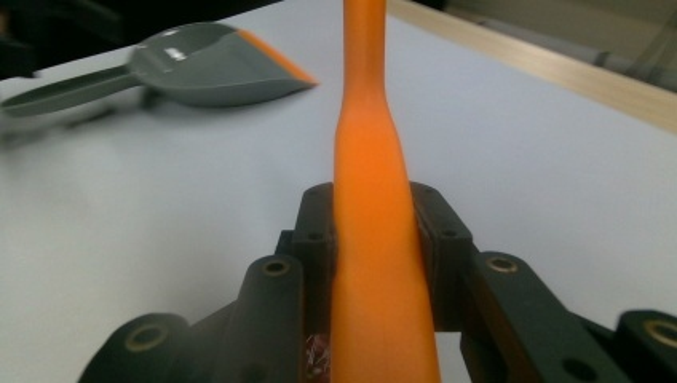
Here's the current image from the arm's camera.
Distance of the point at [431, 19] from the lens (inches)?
18.9
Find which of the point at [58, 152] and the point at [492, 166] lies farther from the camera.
point at [58, 152]
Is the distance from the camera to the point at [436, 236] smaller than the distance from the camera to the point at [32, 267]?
yes
